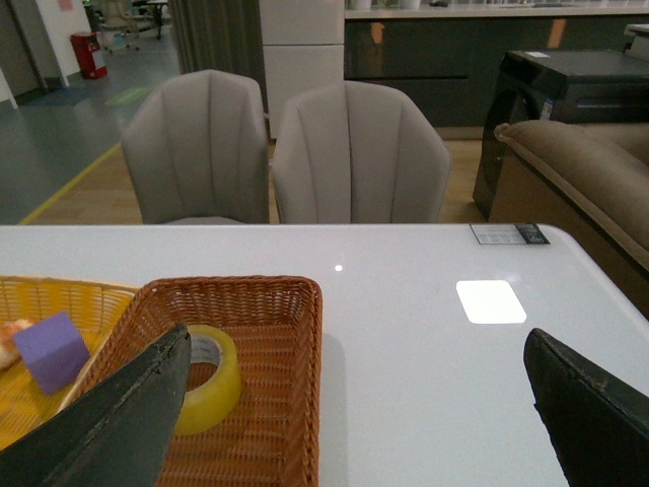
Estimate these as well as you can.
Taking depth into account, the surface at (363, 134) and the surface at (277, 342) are 67.6 centimeters apart.
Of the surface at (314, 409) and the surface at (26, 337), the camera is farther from the surface at (26, 337).
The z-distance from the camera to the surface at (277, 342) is 52.6 centimeters.
